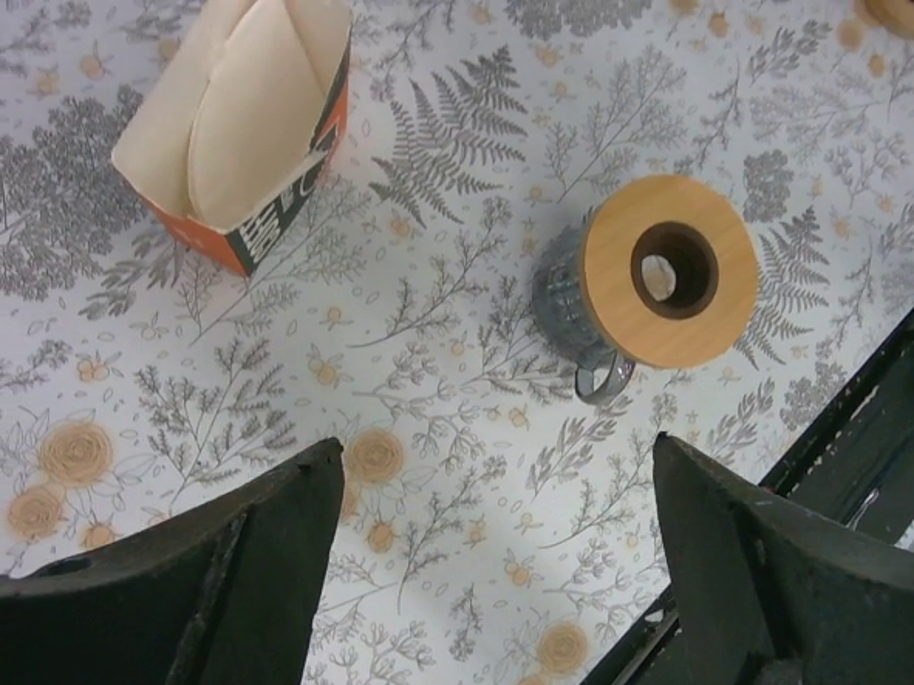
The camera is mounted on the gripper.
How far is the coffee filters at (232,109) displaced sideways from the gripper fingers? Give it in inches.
Left 5.5 inches.
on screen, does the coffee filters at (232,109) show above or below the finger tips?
Above.
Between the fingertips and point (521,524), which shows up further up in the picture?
The fingertips.
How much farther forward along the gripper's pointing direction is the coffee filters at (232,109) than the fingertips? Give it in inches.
Approximately 8.9 inches.
